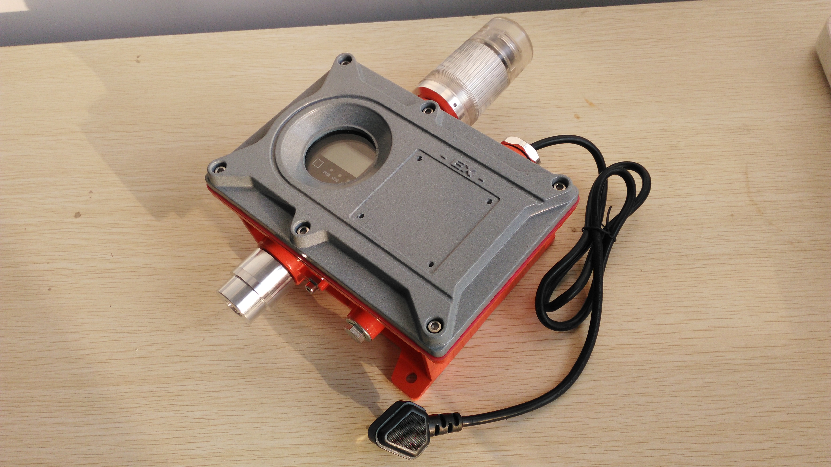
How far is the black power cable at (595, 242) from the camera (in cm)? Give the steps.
Edges: (589, 140), (406, 458)
Real size ~ 29.7 cm
Size in the image = sqrt((589 - 406)**2 + (458 - 140)**2) = 367 px
Focal length ~ 590 px
Depth = focal length * real size / size in the image = 590 * 29.7 / 367 = 47.7 cm
